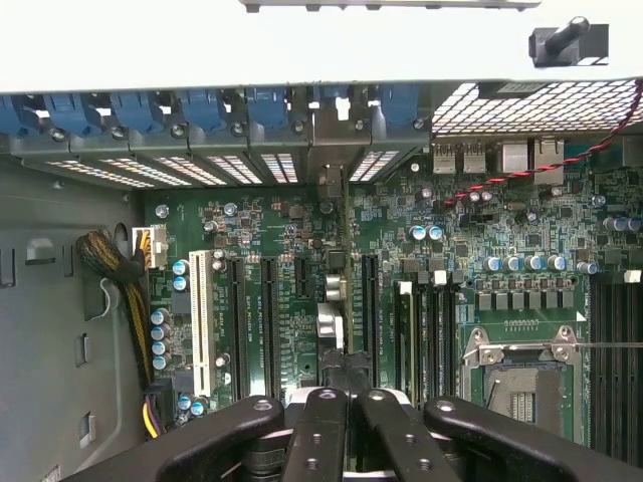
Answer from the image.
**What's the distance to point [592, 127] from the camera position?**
The depth is 20.0 cm.

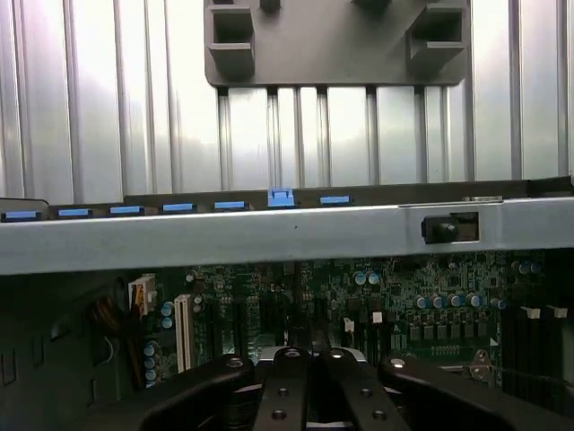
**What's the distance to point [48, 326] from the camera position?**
The depth is 17.2 cm.

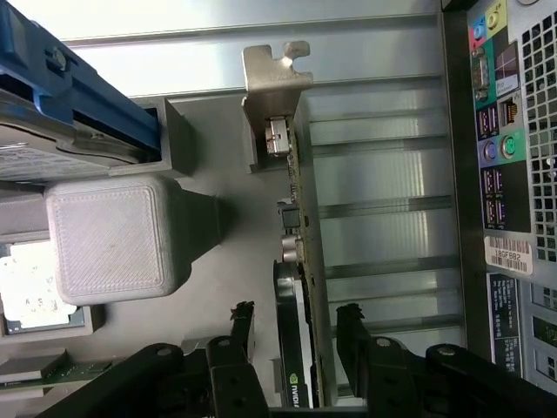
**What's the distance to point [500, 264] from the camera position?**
The depth is 19.5 cm.

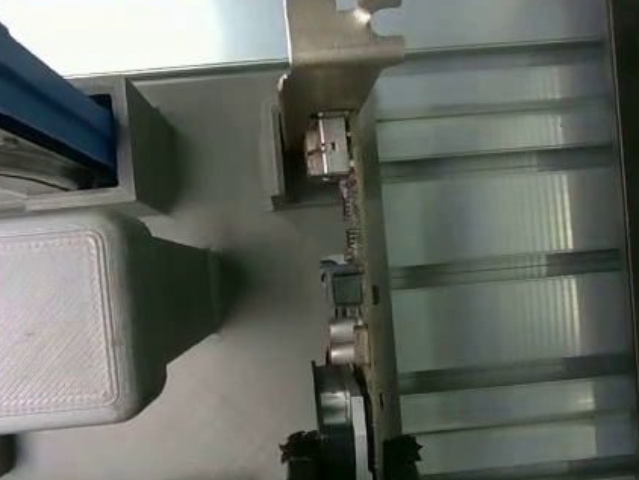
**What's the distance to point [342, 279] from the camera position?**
The depth is 14.0 cm.

